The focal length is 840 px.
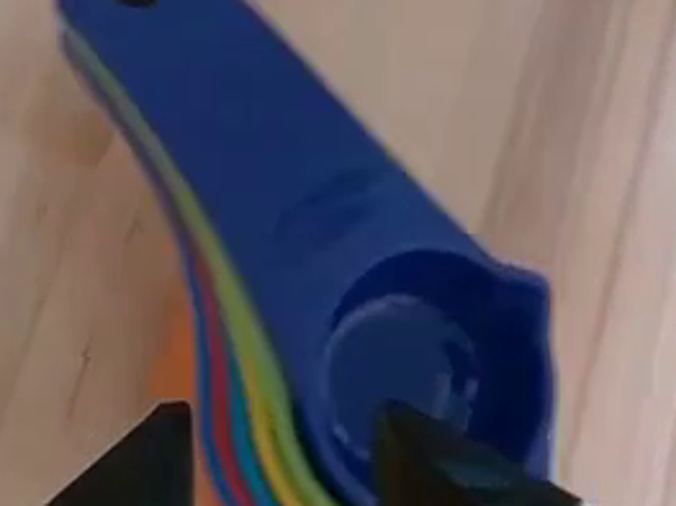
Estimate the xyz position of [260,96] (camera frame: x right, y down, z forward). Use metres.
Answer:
(-0.014, -0.028, 0.151)

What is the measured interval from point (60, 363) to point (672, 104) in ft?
0.722

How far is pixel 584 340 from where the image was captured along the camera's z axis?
269mm

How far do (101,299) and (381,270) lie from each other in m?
0.079

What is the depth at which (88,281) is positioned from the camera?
7.81 inches

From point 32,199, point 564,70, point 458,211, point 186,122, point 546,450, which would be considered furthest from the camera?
point 564,70

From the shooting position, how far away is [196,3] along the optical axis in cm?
15.4

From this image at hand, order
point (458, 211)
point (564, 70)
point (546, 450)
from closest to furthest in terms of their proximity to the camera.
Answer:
1. point (546, 450)
2. point (458, 211)
3. point (564, 70)

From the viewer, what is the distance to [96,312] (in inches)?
7.81

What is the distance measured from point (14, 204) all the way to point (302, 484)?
100mm

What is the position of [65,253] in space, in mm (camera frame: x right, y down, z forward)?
(-67, 0, 197)

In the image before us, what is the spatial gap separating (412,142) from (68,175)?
0.331 feet

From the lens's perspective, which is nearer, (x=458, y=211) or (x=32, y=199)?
(x=32, y=199)

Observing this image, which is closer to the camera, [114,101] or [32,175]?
[114,101]

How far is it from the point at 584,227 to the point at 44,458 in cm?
17.8

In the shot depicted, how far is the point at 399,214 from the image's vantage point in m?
0.157

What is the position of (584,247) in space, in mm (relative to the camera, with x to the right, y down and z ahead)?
(75, -1, 274)

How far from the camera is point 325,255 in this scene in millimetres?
149

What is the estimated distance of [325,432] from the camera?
147mm

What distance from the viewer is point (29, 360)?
7.45 inches

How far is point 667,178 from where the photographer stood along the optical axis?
294mm

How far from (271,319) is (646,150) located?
190 mm

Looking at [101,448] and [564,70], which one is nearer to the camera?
[101,448]
